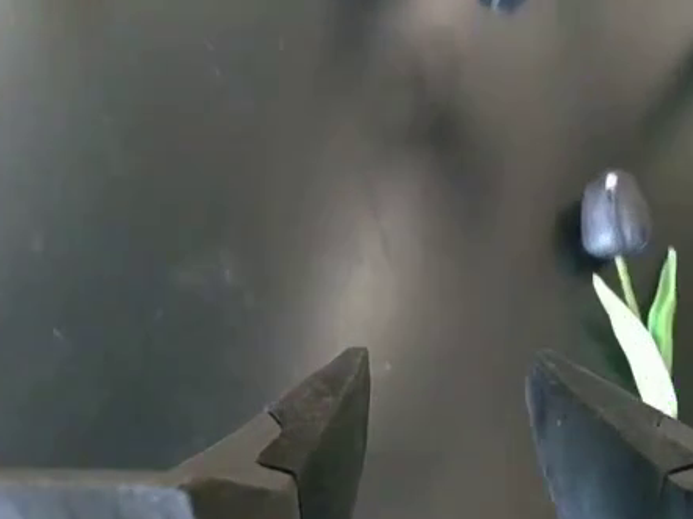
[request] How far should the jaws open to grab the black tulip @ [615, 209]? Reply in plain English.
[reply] roughly 3.4 centimetres
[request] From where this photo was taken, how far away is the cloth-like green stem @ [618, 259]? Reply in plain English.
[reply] Roughly 29.1 centimetres.
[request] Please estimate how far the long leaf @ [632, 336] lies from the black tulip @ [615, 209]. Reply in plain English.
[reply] ~6.7 centimetres
